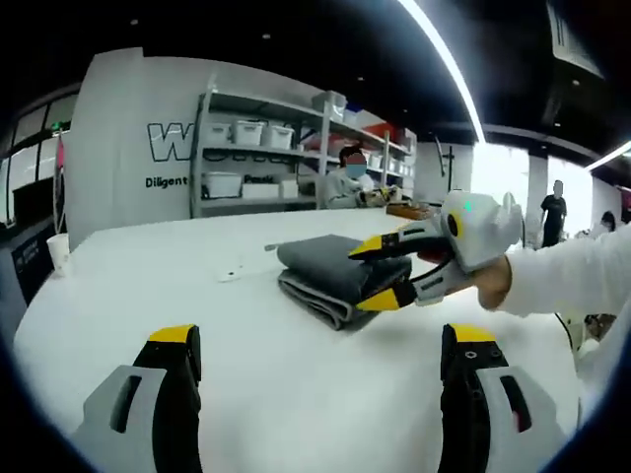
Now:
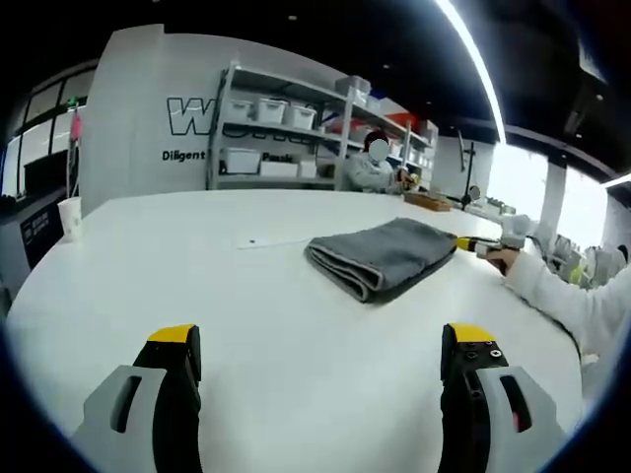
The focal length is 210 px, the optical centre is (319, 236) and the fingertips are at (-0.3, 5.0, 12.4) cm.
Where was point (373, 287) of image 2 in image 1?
[343, 316]
